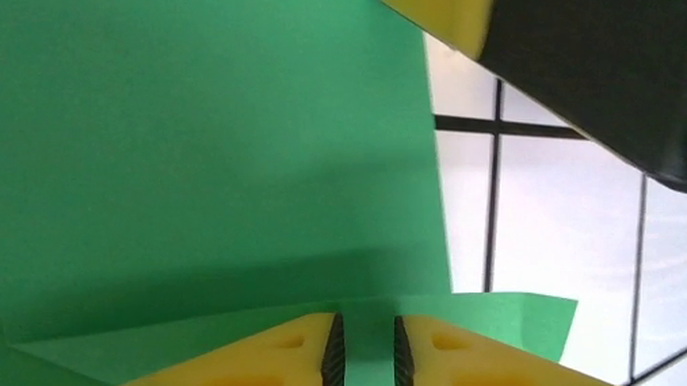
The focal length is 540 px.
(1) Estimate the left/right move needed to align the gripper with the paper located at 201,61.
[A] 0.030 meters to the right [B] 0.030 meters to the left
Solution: B
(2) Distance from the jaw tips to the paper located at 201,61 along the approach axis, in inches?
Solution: 0.9 inches.
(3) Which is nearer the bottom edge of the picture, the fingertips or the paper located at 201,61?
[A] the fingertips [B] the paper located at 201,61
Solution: A
